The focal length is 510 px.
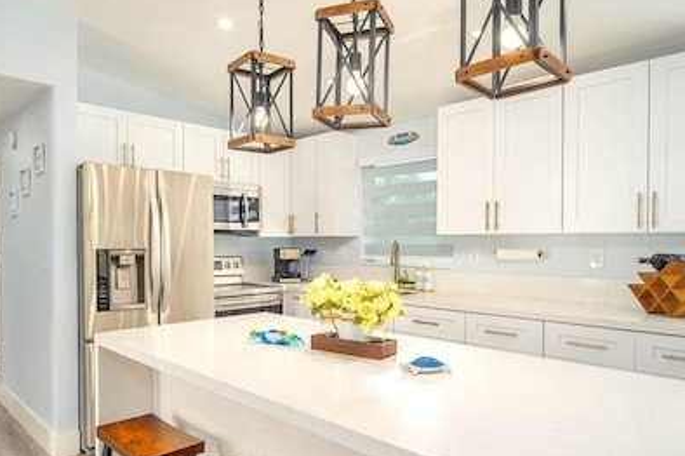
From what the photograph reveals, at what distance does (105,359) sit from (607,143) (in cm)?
286

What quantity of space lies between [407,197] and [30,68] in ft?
9.48

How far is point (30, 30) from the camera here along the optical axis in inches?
117

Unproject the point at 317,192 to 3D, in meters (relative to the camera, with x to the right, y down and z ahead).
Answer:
(-0.24, -0.32, 4.61)

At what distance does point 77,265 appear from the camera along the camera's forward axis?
3133 millimetres

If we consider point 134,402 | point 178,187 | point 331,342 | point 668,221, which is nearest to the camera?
point 331,342

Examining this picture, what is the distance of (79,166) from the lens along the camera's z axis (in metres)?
3.17

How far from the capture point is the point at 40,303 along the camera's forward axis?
3.23 meters

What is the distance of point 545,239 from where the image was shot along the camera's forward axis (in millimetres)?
3534

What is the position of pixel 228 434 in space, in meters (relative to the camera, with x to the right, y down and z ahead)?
(-0.43, 0.77, 1.85)

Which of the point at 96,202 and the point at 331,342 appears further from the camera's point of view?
the point at 96,202

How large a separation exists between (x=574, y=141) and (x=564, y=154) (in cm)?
9

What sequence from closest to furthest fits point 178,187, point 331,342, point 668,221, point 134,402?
point 331,342 < point 134,402 < point 668,221 < point 178,187

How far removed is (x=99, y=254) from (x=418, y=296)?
2.13 metres

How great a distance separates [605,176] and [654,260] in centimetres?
53

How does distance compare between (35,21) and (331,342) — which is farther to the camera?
(35,21)

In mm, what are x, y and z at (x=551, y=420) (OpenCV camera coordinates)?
(472, 440, 1188)

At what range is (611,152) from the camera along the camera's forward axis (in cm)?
302

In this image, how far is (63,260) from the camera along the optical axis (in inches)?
121

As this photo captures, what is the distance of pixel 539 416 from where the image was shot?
1.21 metres

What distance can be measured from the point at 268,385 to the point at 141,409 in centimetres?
111

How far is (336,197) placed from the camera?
4504mm

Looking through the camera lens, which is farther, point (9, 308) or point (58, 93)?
point (9, 308)
